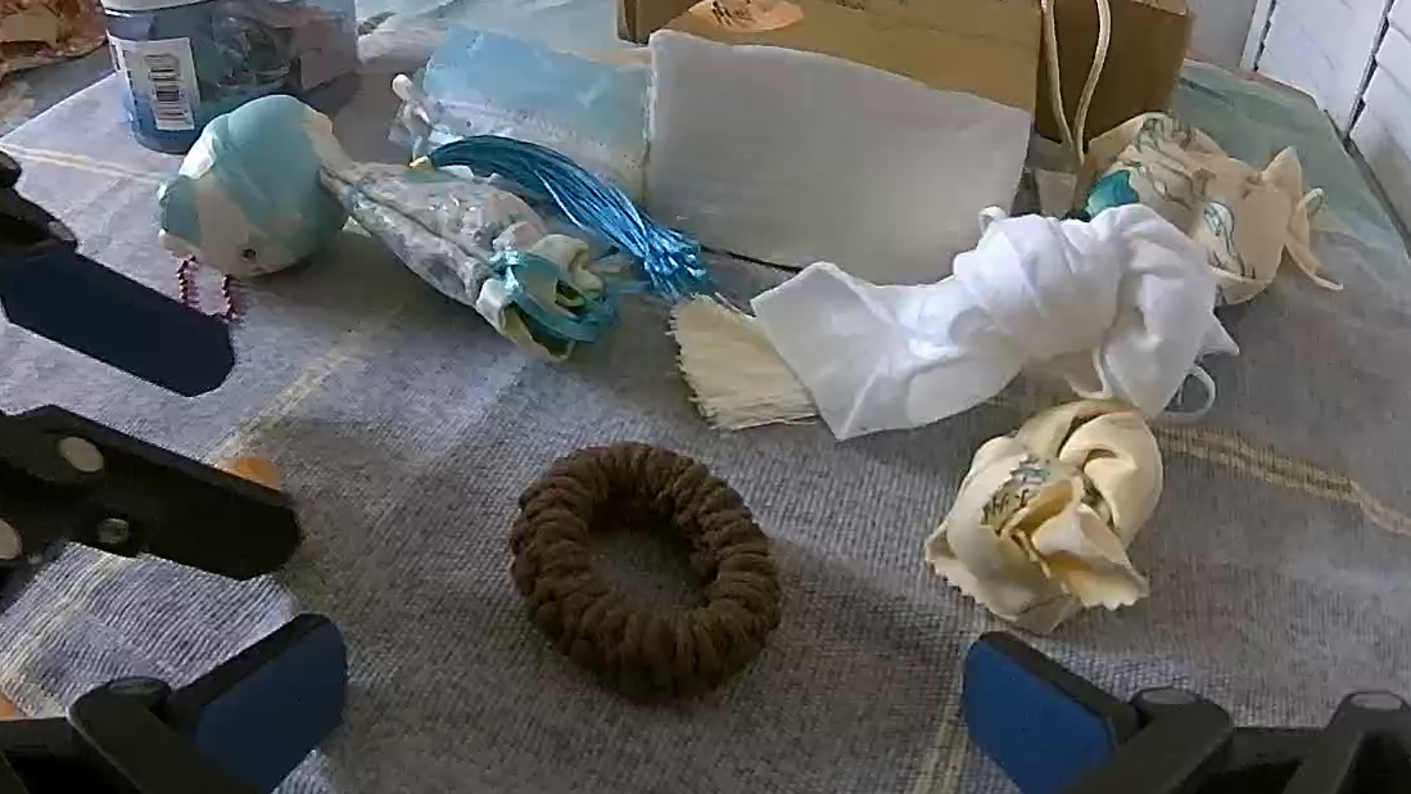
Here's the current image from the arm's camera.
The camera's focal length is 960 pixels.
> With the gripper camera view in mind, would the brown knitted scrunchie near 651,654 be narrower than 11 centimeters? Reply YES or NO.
YES.
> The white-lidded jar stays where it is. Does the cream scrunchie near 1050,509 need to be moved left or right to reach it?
Left.
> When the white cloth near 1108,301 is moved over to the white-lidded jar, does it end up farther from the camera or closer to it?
Farther.
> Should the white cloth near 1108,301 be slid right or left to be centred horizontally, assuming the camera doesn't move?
Left.
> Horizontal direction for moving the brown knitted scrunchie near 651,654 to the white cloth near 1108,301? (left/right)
Right.
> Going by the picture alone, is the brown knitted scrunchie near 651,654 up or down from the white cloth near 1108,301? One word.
Down.
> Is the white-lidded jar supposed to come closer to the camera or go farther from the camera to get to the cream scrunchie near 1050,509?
Closer.
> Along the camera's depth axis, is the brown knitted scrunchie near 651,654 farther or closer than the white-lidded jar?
Closer.
